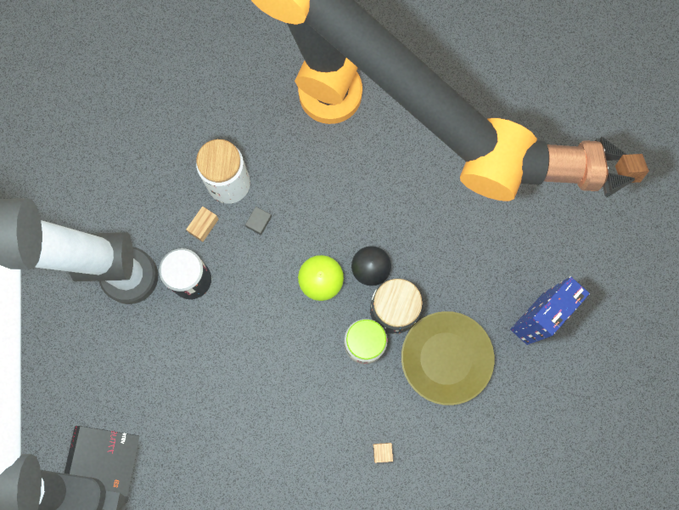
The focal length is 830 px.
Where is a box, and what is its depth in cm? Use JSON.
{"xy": [550, 311], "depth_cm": 132.1}
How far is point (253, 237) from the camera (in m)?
1.526
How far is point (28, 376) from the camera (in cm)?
147.5
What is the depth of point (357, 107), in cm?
156.2
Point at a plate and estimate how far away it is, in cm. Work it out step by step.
Position in the image: (447, 358)
Opposite edges: (447, 311), (447, 405)
Span in the image = 405 - 311 = 94 px
Physical span: about 16.4 cm
Distance from the camera = focal length * physical span / span in the image = 830 * 16.4 / 94 = 144.8 cm
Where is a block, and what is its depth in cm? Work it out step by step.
Position in the image: (632, 167)
Opposite edges: (621, 157), (645, 175)
Span in the image = sqrt((645 - 621)^2 + (175 - 157)^2) = 30 px
Physical span: about 4.7 cm
Distance from the camera = focal length * physical span / span in the image = 830 * 4.7 / 30 = 130.0 cm
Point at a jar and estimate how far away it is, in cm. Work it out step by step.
Position in the image: (365, 341)
Opposite edges: (365, 319), (365, 364)
Span in the image = 364 - 319 = 45 px
Physical span: about 7.7 cm
Distance from the camera = focal length * physical span / span in the image = 830 * 7.7 / 45 = 142.0 cm
